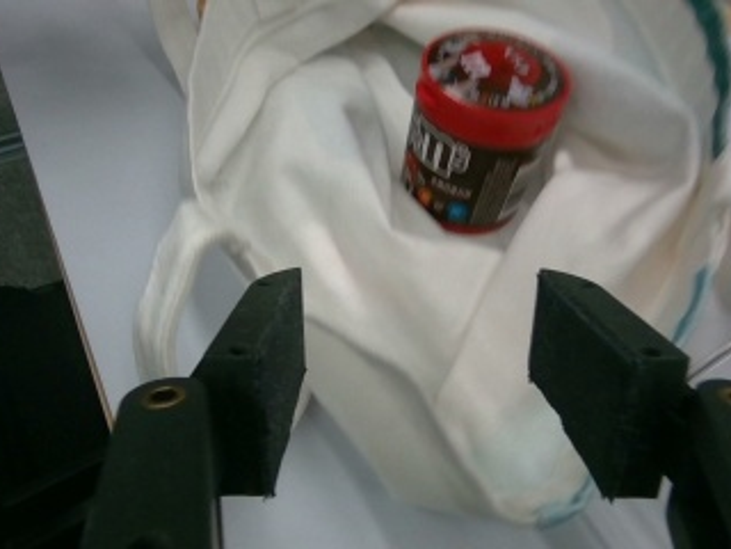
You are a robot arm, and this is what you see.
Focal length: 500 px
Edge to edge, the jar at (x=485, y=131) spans 57 mm.
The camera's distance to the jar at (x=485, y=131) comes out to 198 mm.
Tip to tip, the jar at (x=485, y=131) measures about 91 mm.
